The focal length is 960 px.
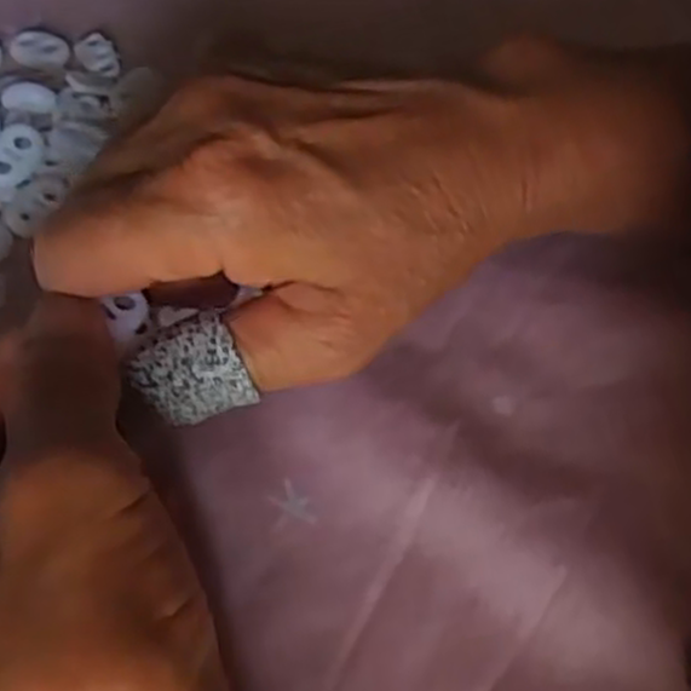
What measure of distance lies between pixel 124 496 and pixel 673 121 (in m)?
0.174

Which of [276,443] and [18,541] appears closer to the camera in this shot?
[18,541]

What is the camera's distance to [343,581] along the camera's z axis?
250 mm

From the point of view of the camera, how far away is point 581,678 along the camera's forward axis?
0.755ft

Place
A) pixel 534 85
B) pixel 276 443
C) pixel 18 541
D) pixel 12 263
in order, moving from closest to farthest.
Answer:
pixel 18 541 < pixel 534 85 < pixel 276 443 < pixel 12 263

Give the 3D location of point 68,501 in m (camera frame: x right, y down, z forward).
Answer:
(-0.048, 0.027, 0.177)

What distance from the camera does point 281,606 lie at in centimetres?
24.8

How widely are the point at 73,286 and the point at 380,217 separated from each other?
73mm

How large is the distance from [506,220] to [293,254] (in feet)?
0.189

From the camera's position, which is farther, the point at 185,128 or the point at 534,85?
the point at 534,85

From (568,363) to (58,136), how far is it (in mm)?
185

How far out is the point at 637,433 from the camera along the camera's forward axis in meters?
0.261

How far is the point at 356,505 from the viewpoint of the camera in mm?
258

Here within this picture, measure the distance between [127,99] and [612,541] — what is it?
21.9 centimetres

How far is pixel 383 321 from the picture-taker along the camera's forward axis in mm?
238

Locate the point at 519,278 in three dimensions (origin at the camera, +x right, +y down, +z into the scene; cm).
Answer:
(5.3, -2.0, 28.9)

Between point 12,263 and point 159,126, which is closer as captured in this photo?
point 159,126

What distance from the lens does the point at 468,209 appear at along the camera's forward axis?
0.772 feet

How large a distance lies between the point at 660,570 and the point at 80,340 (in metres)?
0.148

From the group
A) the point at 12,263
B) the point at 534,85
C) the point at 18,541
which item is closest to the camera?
the point at 18,541

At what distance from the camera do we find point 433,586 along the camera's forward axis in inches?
9.70

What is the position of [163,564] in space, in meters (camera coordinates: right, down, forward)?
(-0.032, 0.038, 0.180)

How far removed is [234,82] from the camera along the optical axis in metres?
0.223
